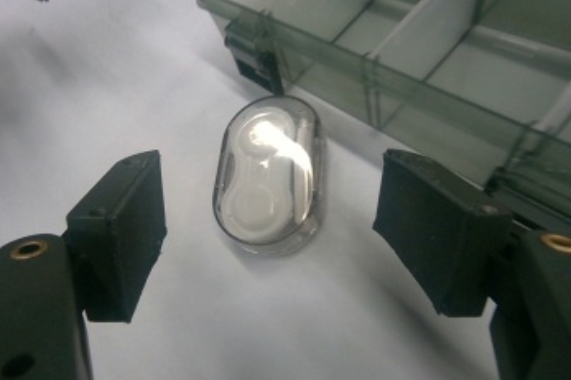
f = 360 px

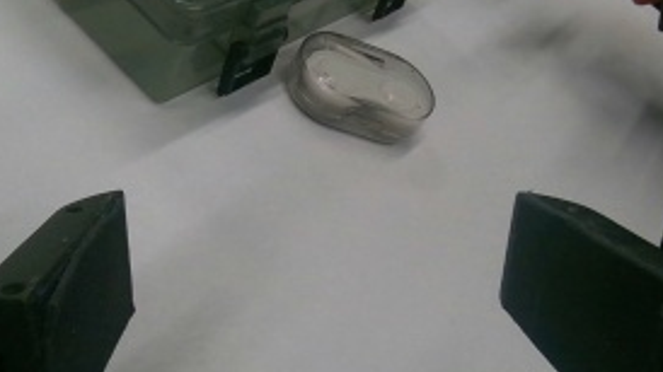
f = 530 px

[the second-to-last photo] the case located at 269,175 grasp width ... 4 centimeters
